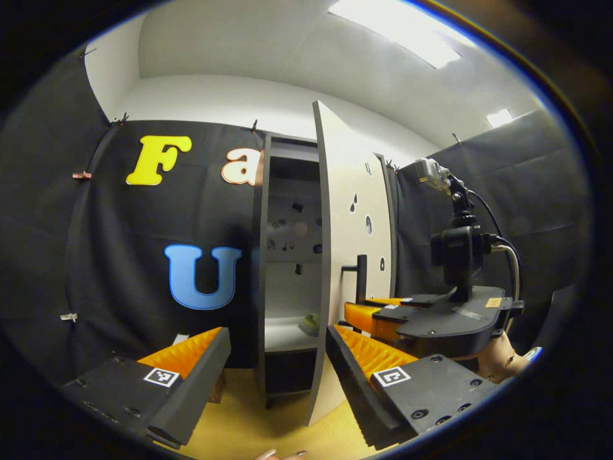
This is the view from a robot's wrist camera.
Query: The surface at (306, 97) — depth in cm?
Result: About 142.4 centimeters.
Query: Let me check the distance from the surface at (170, 187) to the surface at (306, 97). Measure in cm.
Result: About 142.9 centimeters.
Query: Between the surface at (169, 321) and the surface at (262, 118), how far is it in cm?
Result: About 139.6 centimeters.
